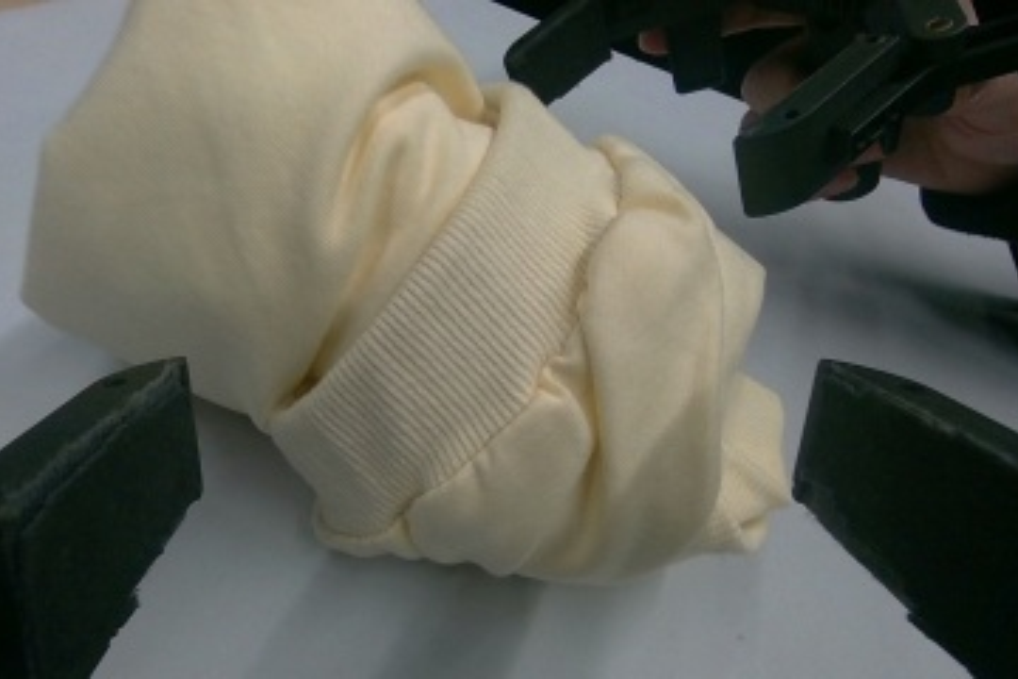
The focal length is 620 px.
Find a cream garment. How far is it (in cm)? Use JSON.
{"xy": [442, 287], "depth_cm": 10.3}
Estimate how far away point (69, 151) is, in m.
0.10
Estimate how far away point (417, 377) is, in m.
0.10
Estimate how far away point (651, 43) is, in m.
0.21
